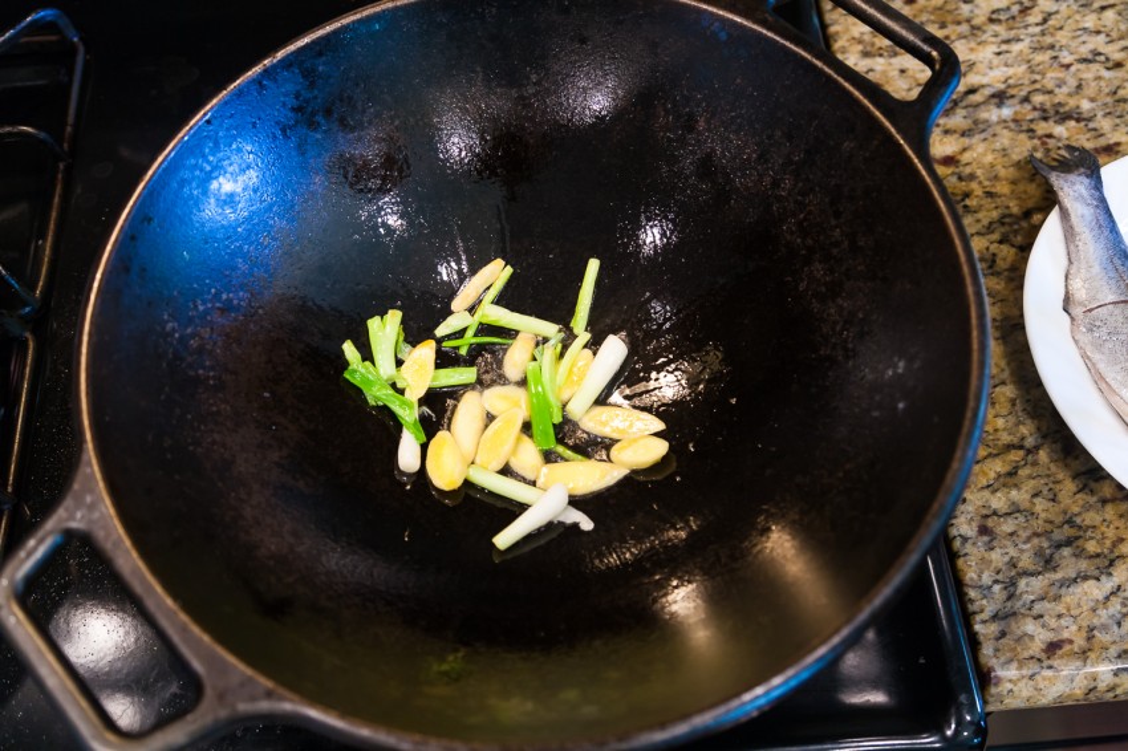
Prompt: Judging by the image, how wide do you think the green onion at 522,494 is?
Response: 0.8 cm

Prompt: Tell me how wide the sliced garlic at 580,475 is.
Response: 1.3 cm

Prompt: how long the green onion at 522,494 is?
[A] 3.2 cm
[B] 5.7 cm
Response: B

Prompt: Before I go further, how long is the sliced garlic at 580,475?
[A] 8.1 cm
[B] 3.8 cm
Response: B

